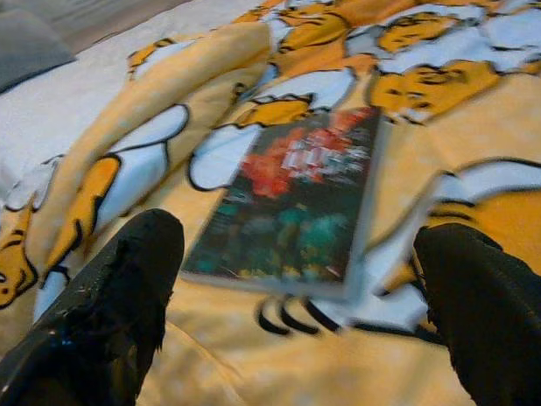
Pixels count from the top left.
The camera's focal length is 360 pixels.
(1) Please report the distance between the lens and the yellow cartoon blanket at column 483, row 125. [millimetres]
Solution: 289 mm from the camera.
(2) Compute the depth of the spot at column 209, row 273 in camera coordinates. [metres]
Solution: I'd estimate 0.264 m.
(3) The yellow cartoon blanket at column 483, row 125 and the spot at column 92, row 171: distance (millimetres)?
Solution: Straight line: 370 mm.
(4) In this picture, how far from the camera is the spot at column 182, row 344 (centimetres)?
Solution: Roughly 24.1 cm.
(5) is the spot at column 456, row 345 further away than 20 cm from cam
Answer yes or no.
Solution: No.
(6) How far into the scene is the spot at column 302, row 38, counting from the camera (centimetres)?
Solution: The camera is 57.7 cm from the spot at column 302, row 38.
